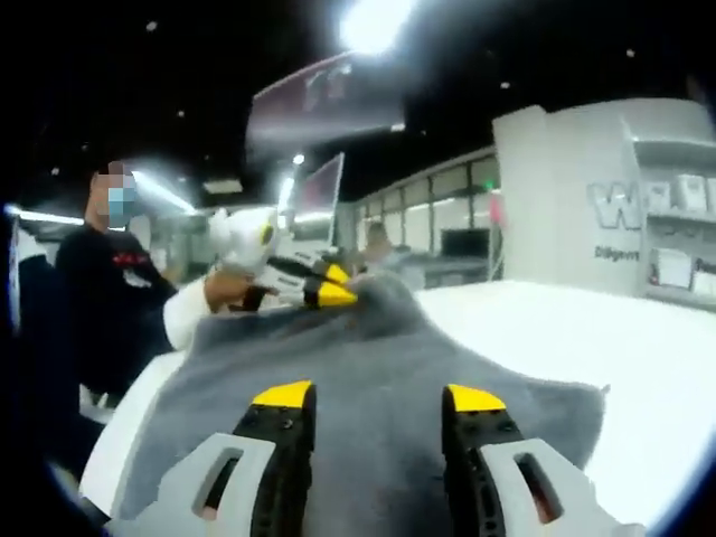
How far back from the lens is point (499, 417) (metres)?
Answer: about 0.070 metres
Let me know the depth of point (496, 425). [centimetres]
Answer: about 6.7 centimetres
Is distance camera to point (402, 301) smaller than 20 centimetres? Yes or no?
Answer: no
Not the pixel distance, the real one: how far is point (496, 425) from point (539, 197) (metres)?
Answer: about 2.786 metres
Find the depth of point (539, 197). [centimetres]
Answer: about 201.3 centimetres
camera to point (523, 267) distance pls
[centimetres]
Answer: about 227.7 centimetres
